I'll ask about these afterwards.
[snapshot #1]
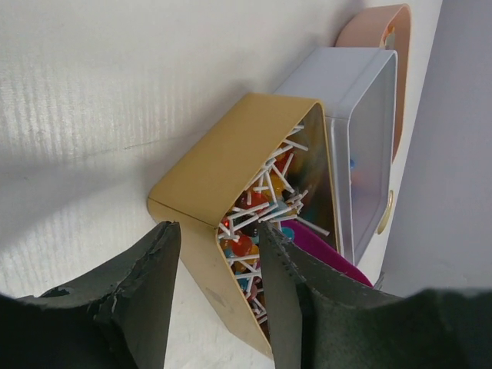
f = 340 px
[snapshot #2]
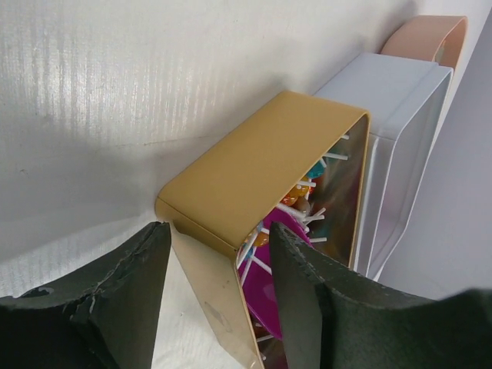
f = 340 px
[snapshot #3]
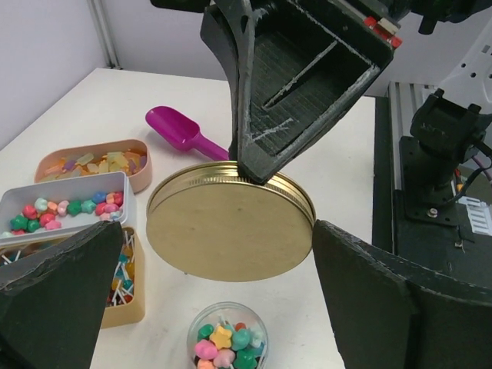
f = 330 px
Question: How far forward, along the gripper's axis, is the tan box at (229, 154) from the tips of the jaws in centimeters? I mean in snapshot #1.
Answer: 4.9

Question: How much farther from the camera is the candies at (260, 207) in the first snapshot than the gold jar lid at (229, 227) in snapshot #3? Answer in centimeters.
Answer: 8.2

